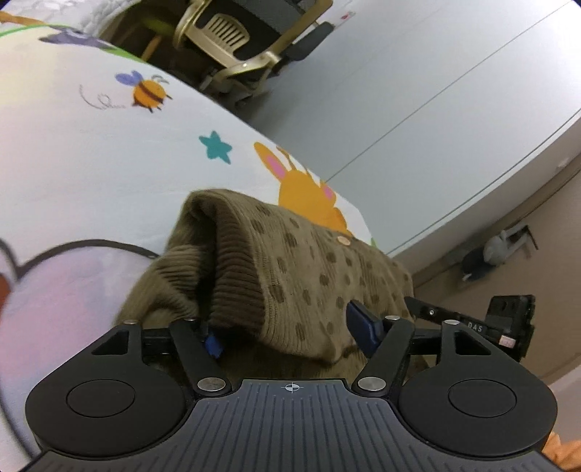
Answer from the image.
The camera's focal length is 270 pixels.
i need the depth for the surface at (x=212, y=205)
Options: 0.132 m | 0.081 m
0.132 m
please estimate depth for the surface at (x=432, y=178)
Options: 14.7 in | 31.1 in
31.1 in
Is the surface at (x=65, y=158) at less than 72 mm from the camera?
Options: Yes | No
No
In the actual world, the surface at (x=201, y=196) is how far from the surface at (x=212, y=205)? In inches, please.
0.4 in
